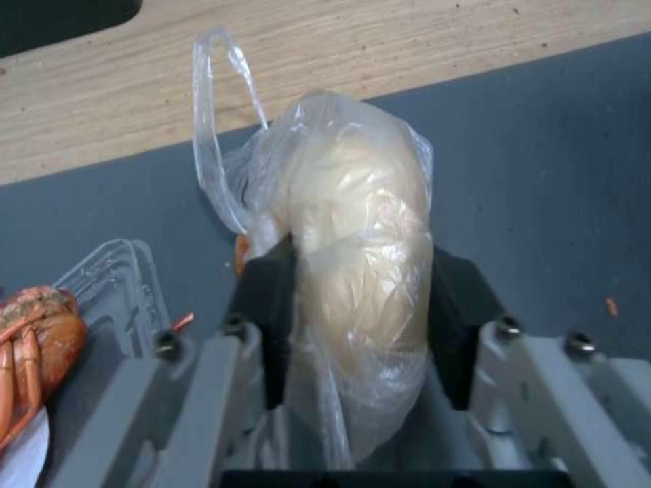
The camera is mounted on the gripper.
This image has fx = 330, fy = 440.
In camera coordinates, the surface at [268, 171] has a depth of 14 cm.
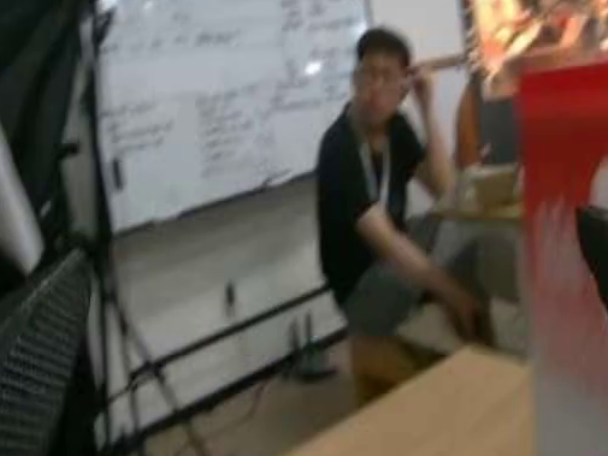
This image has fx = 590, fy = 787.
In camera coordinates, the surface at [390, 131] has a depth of 200 cm.
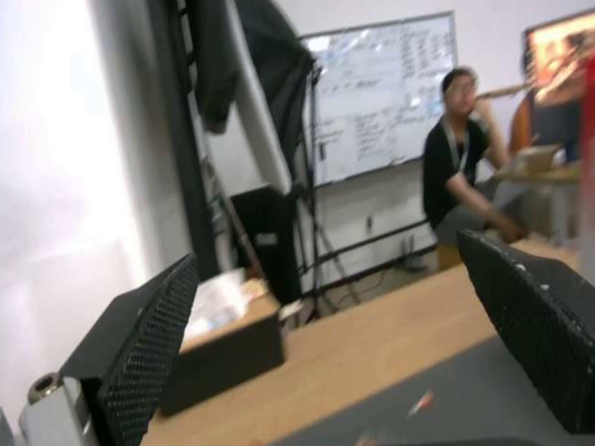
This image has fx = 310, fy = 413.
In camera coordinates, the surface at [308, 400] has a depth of 45 cm.
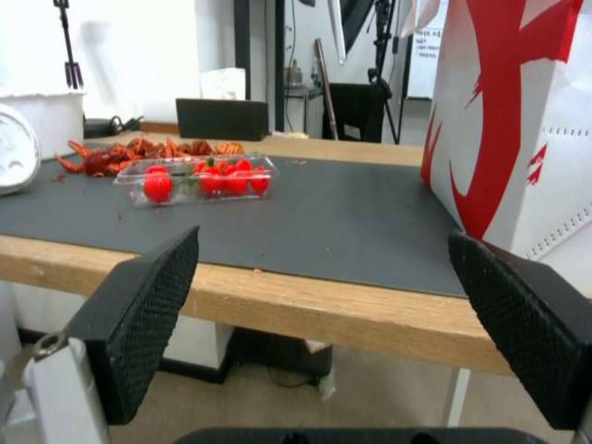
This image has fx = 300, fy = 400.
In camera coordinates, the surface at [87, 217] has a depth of 35 cm.
